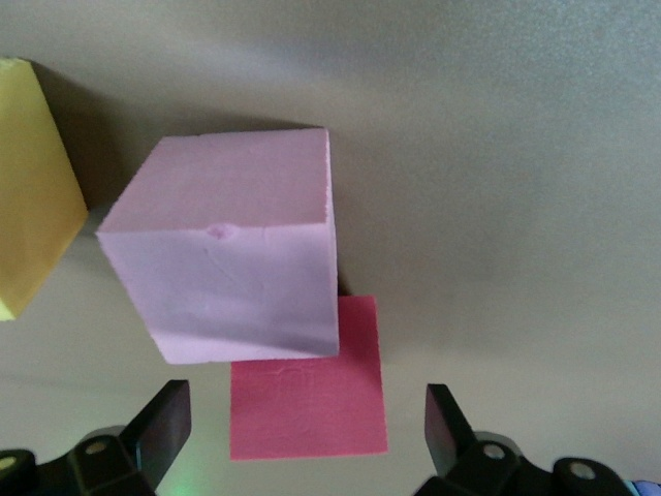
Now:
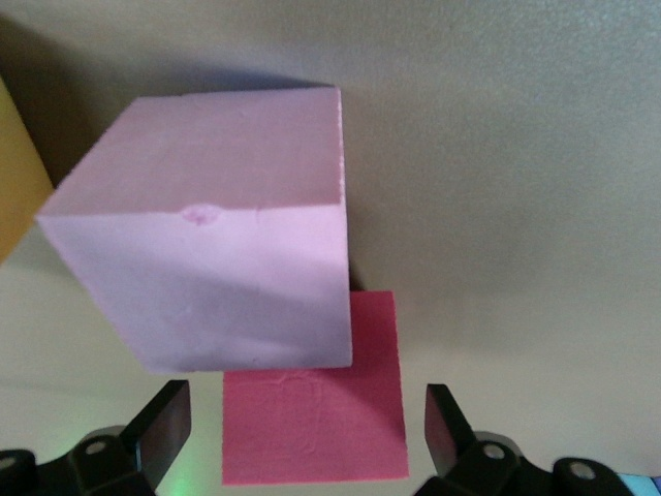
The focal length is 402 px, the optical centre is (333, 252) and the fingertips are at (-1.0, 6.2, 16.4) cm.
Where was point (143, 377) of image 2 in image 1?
[153, 372]
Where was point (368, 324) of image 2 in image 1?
[353, 323]
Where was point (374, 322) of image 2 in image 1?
[358, 321]
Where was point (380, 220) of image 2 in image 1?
[364, 236]
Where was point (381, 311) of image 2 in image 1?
[364, 312]
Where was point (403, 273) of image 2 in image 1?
[386, 281]
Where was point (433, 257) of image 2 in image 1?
[411, 267]
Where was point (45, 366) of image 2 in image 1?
[66, 365]
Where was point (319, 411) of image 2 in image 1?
[312, 397]
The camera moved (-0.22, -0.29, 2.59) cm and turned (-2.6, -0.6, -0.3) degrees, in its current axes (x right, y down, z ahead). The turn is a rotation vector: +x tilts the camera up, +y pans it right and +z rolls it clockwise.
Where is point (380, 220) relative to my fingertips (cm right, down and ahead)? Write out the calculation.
Same point in image 1: (364, 236)
Lens distortion: small
With the camera's turn undone = (364, 236) rotated by (2.6, 0.6, 0.3) degrees = (368, 218)
Disparity in x = 368 - 380 = -12 px
Pixels from centre = 368 - 333 = 35 px
Depth = (focal length * move right - pixels from centre * move ahead) / disparity = (402 * (-0.22) - 35 * 2.59) / (-12) = (-88.44 - 90.65) / (-12) = -179.09 / (-12) = 14.9 cm
Right of the camera = (x - centre x) * depth / focal length = (380 - 333) * 14.9 / 402 = 1.7 cm
Down from the camera = (y - centre y) * depth / focal length = (220 - 252) * 14.9 / 402 = -1.2 cm
Offset = (right, down, depth) - fingertips = (1.7, -1.2, 14.9) - (-1.0, 6.2, 16.4) = (2.7, -7.4, -1.5) cm
Between the fingers? no
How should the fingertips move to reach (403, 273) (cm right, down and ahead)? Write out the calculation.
Same point in image 1: (386, 281)
Lens distortion: small
With the camera's turn undone = (386, 281) rotated by (2.6, 0.6, 0.3) degrees = (390, 263)
Disparity in x = 390 - 403 = -13 px
Pixels from centre = 390 - 333 = 57 px
Depth = (focal length * move right - pixels from centre * move ahead) / disparity = (402 * (-0.22) - 57 * 2.59) / (-13) = (-88.44 - 147.63) / (-13) = -236.07 / (-13) = 18.2 cm
Right of the camera = (x - centre x) * depth / focal length = (403 - 333) * 18.2 / 402 = 3.2 cm
Down from the camera = (y - centre y) * depth / focal length = (273 - 252) * 18.2 / 402 = 1.0 cm
Offset = (right, down, depth) - fingertips = (3.2, 1.0, 18.2) - (-1.0, 6.2, 16.4) = (4.2, -5.2, 1.8) cm
Between the fingers? no
